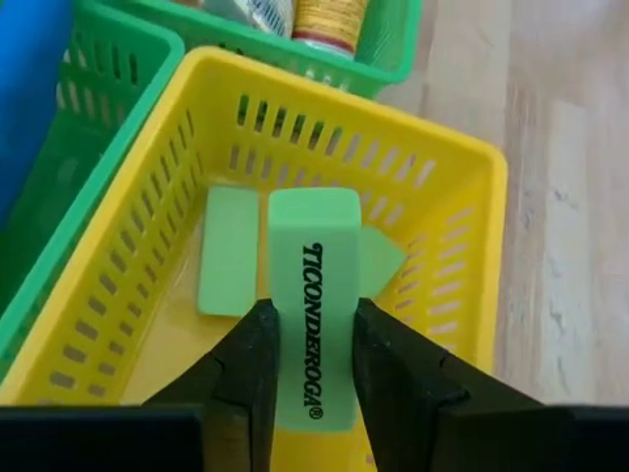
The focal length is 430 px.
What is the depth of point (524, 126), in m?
0.229
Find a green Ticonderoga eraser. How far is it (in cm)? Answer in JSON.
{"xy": [312, 214], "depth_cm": 9.4}
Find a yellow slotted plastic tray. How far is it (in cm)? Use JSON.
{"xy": [254, 129], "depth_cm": 15.8}
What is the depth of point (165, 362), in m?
0.153
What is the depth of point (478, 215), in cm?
13.6
